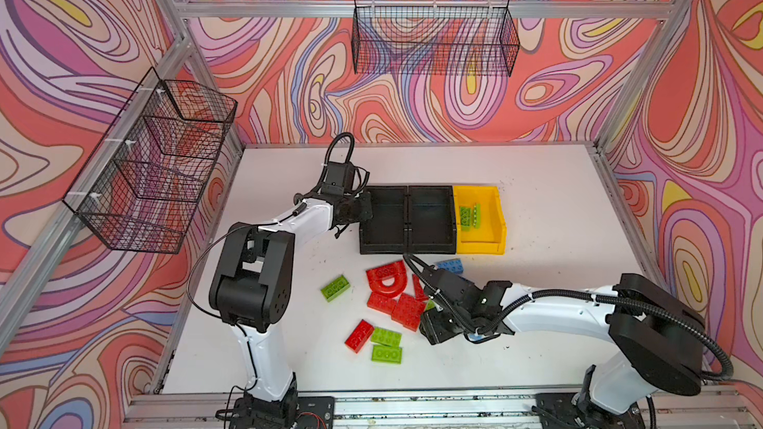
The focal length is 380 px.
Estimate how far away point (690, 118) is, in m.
0.891
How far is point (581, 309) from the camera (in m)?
0.505
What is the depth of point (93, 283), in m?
0.686
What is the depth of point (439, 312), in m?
0.774
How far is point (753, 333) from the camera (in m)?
0.733
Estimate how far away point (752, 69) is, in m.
0.732
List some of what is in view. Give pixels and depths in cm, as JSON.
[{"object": "red lego", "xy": [363, 330], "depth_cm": 84.0}]
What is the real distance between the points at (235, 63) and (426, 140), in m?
0.614
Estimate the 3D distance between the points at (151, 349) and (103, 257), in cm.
25.6
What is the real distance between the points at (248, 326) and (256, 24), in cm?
76.5
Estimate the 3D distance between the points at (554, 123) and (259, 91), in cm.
93.3
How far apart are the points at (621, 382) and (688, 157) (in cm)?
60.2
